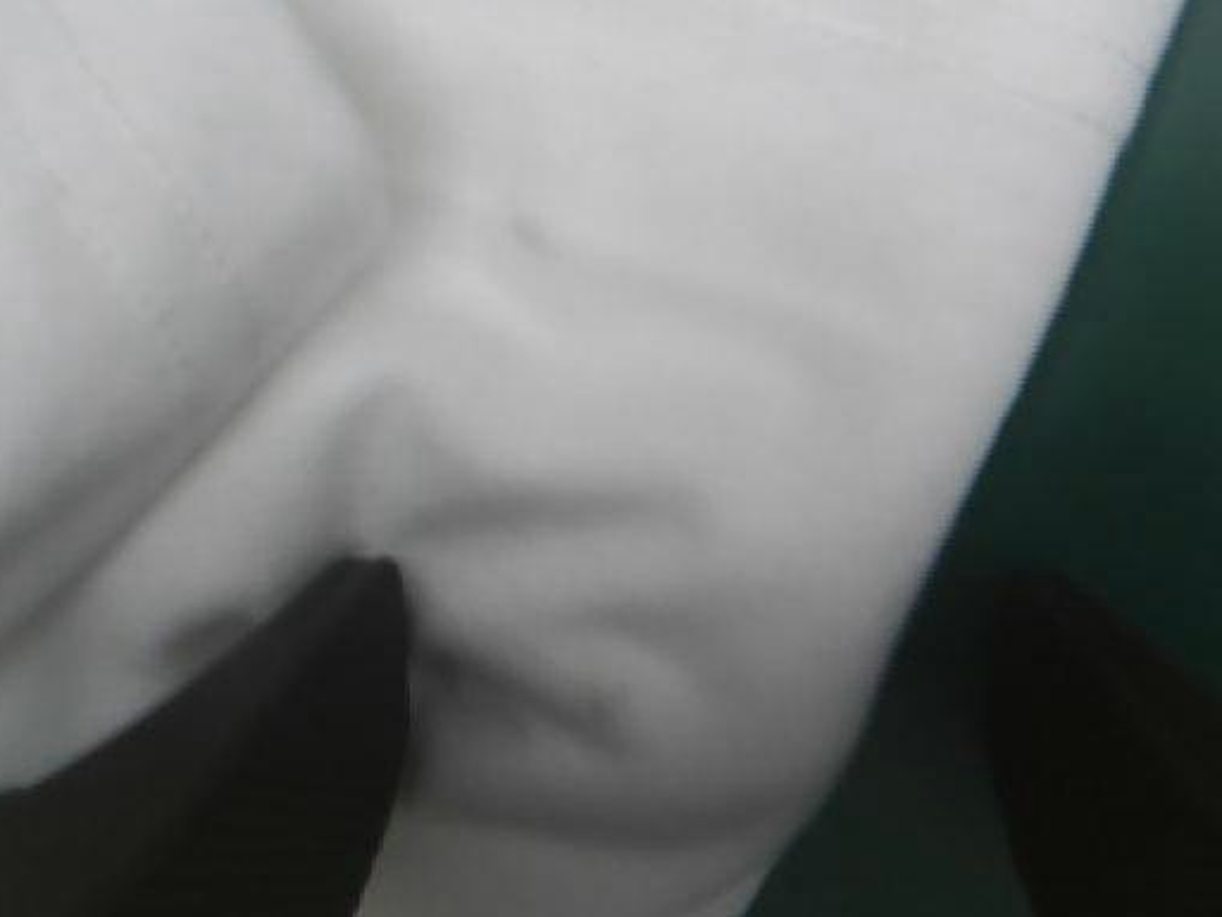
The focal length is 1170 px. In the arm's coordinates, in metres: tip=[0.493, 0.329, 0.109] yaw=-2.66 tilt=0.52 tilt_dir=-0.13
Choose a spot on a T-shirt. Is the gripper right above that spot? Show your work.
T-shirt: pixel (644, 184)
Spot straight below the gripper: (698, 651)
Gap right in the picture ≈ -0.008 m
Gap up in the picture ≈ 0.048 m
Picture right, in the arm's axes = (cos(yaw), sin(yaw)) = (cos(-2.66), sin(-2.66)) = (-0.886, -0.463)
Picture up, in the arm's axes = (-sin(yaw), cos(yaw)) = (0.463, -0.886)
Move = gap right × picture right + gap up × picture up = -0.008 × (-0.886, -0.463) + 0.048 × (0.463, -0.886) = (0.029, -0.039) m
Target = tip + move = (0.493, 0.329) + (0.029, -0.039) = (0.522, 0.290) m
Length of the move = √(0.029² + (-0.039)²) = 0.049 m
Lined up (within 0.02 m)? 0.049 ≥ 0.02, so no
